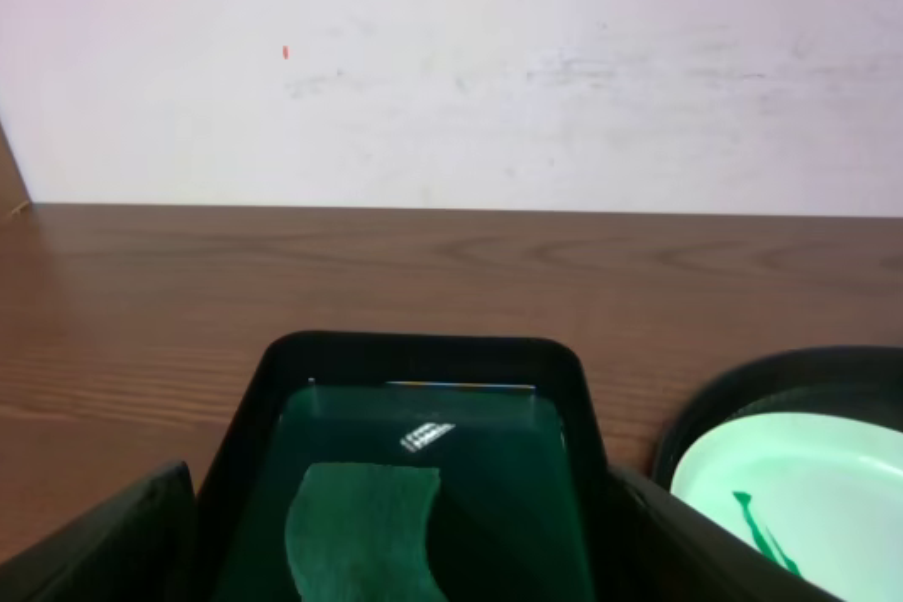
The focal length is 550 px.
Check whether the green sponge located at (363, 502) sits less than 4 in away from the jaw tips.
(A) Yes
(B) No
B
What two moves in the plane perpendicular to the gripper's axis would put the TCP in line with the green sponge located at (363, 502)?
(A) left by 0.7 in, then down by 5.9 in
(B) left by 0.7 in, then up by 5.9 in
A
